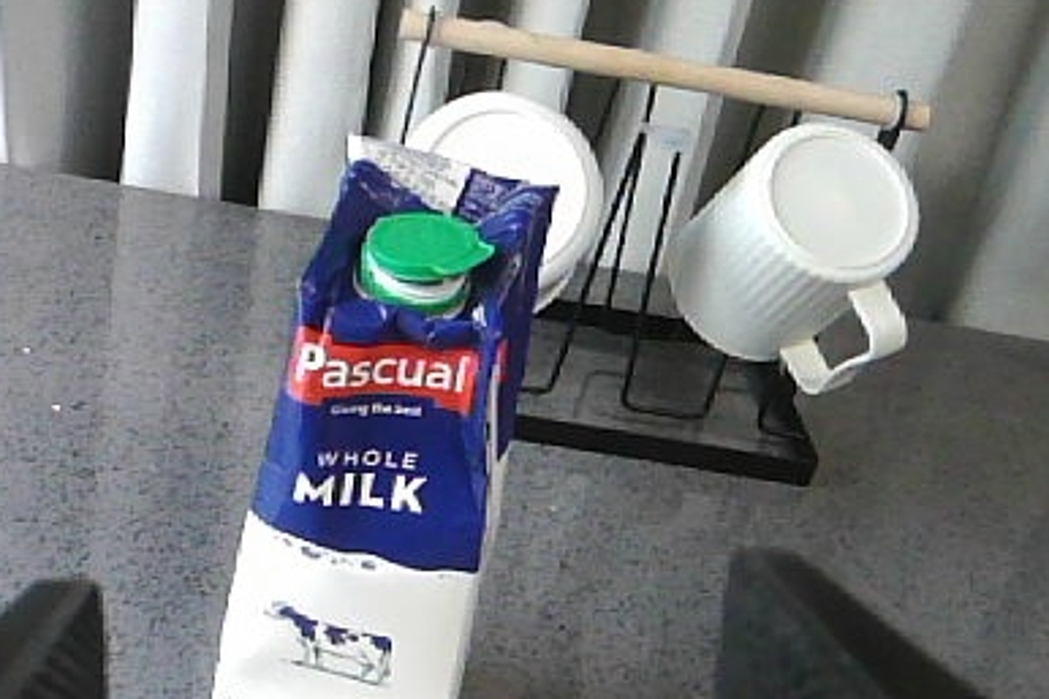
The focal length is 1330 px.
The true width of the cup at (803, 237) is 4.6 inches.
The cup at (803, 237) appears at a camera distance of 22.3 inches.
